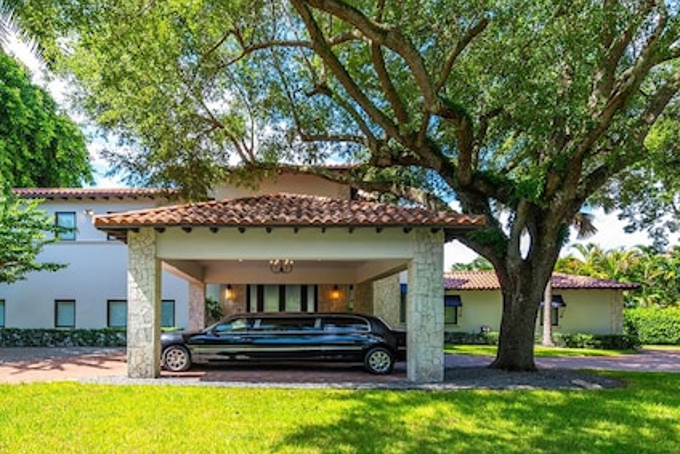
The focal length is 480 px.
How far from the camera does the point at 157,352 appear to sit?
10281 mm

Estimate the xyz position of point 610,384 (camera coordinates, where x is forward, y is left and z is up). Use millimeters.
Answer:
(11252, -5916, -3523)

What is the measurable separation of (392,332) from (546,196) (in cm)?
471

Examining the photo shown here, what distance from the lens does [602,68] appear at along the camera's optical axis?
32.3ft

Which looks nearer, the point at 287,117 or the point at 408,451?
the point at 408,451

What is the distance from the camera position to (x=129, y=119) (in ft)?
43.1

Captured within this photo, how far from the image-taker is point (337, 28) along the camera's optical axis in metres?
12.0

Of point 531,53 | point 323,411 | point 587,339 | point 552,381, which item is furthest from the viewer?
point 587,339

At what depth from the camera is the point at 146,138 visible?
13.5m

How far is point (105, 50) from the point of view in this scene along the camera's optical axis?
9.01 metres

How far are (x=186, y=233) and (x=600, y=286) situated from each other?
22.7 meters

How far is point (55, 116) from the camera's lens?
2688cm

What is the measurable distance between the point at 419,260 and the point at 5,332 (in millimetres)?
16349

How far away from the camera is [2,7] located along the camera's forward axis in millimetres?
15238

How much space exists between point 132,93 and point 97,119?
3055 mm

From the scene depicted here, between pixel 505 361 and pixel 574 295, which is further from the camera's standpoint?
pixel 574 295

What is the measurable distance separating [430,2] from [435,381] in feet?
25.3

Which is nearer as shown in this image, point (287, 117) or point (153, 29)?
point (153, 29)

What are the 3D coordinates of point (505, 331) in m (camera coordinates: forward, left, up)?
(12.34, -4.03, -2.61)

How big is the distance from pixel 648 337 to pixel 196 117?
1050 inches

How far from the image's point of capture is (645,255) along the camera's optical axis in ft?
118

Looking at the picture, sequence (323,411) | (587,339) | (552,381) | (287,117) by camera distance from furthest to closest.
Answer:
(587,339), (287,117), (552,381), (323,411)

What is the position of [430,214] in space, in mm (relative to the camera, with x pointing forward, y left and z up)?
(10649, -1874, 241)
